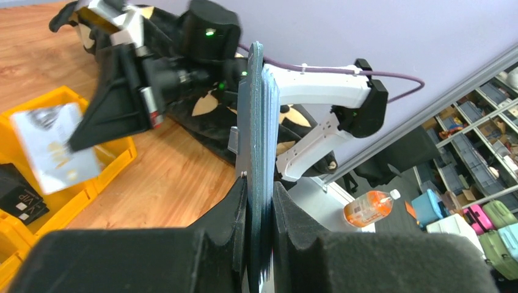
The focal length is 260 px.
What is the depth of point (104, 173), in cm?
47.5
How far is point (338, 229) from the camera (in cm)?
92.1
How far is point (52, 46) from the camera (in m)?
0.616
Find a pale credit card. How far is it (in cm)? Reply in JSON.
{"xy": [54, 153], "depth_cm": 27.1}
